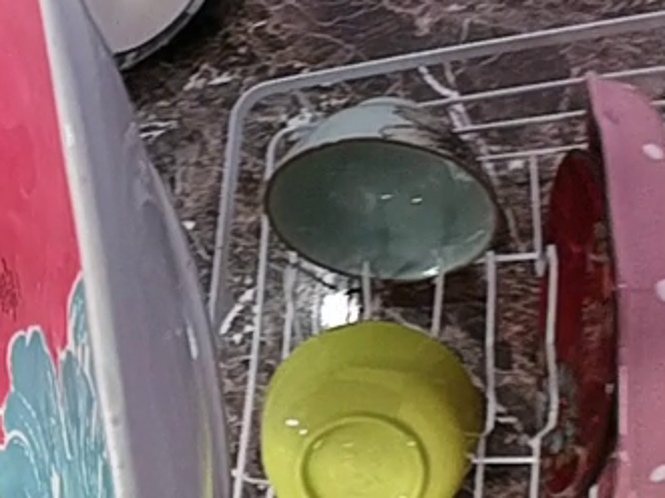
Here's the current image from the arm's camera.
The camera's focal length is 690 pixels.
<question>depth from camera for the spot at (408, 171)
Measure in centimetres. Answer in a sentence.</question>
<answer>In camera coordinates, the spot at (408, 171) has a depth of 33.0 centimeters.</answer>
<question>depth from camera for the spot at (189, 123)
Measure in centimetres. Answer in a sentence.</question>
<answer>In camera coordinates, the spot at (189, 123) has a depth of 53.2 centimeters.</answer>
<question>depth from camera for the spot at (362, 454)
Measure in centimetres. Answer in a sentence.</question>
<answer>In camera coordinates, the spot at (362, 454) has a depth of 29.5 centimeters.</answer>
